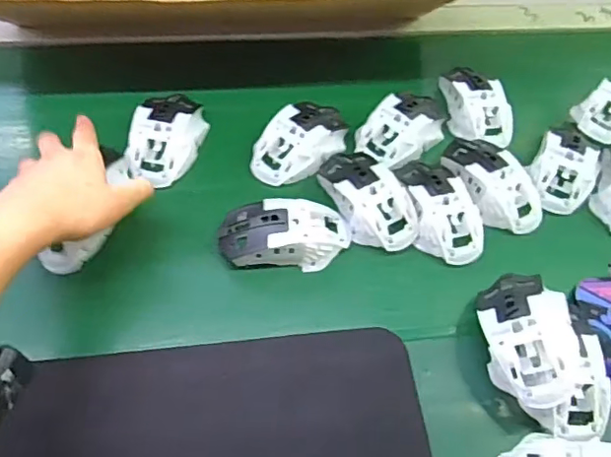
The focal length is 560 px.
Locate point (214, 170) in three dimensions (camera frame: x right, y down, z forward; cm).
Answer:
(-9.1, -5.8, 55.6)

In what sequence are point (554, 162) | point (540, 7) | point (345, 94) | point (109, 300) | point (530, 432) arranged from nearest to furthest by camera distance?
point (530, 432) < point (109, 300) < point (554, 162) < point (345, 94) < point (540, 7)

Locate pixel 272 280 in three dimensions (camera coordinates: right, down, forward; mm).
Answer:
(-30, 46, 497)

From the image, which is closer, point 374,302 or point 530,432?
point 530,432

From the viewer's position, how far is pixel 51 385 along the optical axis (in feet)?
1.33

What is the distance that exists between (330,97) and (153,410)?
387 mm

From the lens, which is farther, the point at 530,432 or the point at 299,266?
the point at 299,266

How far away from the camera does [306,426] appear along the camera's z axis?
43.4 centimetres

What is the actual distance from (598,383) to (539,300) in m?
0.07

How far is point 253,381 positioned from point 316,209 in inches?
6.36

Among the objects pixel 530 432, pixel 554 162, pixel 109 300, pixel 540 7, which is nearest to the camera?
pixel 530 432

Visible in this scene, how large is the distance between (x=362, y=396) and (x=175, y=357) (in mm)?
151

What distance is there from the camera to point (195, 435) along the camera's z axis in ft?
1.40

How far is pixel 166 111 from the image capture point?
556mm

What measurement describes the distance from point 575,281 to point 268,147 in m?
0.31

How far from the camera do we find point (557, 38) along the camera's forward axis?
0.72 metres

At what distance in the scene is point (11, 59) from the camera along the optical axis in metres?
0.69

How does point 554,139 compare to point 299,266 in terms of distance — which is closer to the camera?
point 299,266

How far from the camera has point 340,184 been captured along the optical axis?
52.0 centimetres

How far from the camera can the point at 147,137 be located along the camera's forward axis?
54.0 cm

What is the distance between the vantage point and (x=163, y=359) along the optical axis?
440 mm

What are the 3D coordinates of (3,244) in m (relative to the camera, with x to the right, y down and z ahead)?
(-0.183, 0.010, 0.337)

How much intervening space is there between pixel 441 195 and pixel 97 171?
29.9 cm
